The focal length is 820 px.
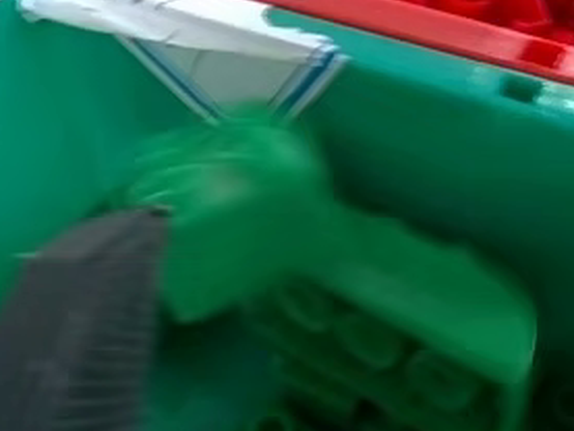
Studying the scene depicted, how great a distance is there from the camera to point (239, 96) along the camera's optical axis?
6.61 inches

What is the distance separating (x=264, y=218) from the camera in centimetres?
15.2

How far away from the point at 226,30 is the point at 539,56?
6.0 centimetres

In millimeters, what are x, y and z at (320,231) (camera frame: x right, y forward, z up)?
(6, 154, -3)

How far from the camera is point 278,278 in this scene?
0.517 feet

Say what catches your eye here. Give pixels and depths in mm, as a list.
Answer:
- blurred green block [241, 195]: 152 mm

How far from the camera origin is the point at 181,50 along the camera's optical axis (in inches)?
6.67

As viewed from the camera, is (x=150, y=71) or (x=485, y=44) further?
(x=150, y=71)

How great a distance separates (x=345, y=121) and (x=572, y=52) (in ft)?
0.143

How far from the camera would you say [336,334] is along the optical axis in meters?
0.161

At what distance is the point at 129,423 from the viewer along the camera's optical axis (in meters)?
0.084

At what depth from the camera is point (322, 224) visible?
0.504ft

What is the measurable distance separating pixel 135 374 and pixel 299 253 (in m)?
0.071

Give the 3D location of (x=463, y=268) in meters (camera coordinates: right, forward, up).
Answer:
(0.033, 0.150, -0.010)

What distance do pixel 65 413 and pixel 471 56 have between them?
102mm

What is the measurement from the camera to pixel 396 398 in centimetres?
16.0
